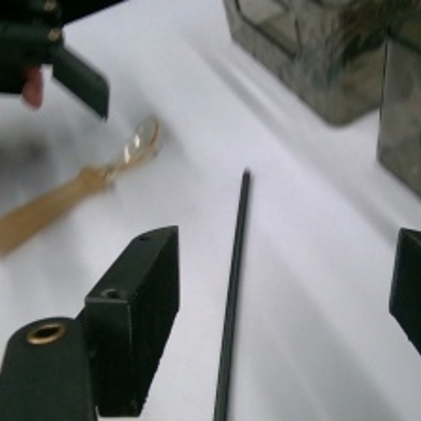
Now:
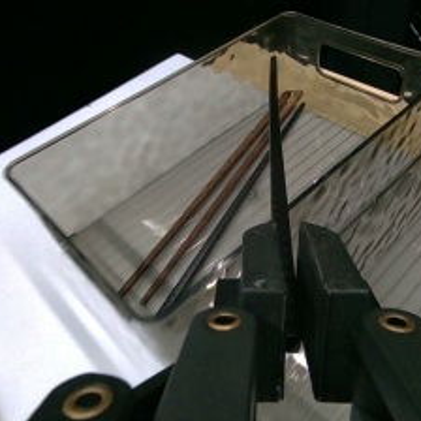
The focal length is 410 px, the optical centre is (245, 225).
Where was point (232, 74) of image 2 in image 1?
out of view
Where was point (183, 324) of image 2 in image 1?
[360, 30]
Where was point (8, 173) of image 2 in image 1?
out of view
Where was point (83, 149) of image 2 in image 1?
out of view
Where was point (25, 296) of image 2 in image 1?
[199, 67]
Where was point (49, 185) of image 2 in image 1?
out of view
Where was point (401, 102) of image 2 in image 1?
out of view
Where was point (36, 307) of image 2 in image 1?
[208, 75]
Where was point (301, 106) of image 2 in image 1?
out of view
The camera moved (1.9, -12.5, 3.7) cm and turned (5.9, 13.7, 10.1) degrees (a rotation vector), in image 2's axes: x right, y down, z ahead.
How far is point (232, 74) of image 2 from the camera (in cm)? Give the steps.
Match in image 1: out of view, so can't triangulate
Estimated depth ≈ 34.1 cm
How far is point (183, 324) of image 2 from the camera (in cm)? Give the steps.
Match in image 1: (360, 30)
Lens distortion: small
With the camera's turn undone = (360, 30) rotated by (-5.9, -13.7, -10.1) degrees = (227, 76)
Disparity in y = 76 - 324 = -248 px
Pixels from centre = 76 - 225 = -149 px
Depth = (focal length × move down - pixels from centre × move ahead) / disparity = (410 × (-12.5) - (-149) × 3.7) / (-248) = (-5125 - (-551.3)) / (-248) = -4573.7 / (-248) = 18.4 cm
